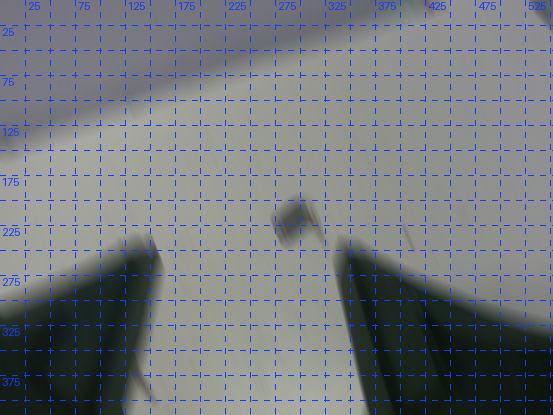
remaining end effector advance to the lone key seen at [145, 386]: 2.9 centimetres
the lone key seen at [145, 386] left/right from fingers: 11.5 centimetres to the left
